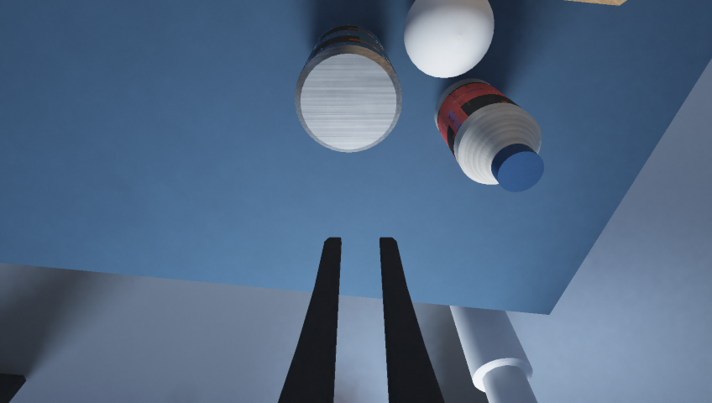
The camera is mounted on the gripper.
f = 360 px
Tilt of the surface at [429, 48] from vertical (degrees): 53
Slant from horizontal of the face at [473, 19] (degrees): 25
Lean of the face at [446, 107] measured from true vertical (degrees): 0
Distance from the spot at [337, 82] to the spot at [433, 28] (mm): 92
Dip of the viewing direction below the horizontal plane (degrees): 58
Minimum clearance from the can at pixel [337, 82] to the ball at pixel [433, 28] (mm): 16
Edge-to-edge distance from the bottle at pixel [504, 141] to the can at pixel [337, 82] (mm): 57
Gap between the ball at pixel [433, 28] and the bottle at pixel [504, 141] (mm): 17
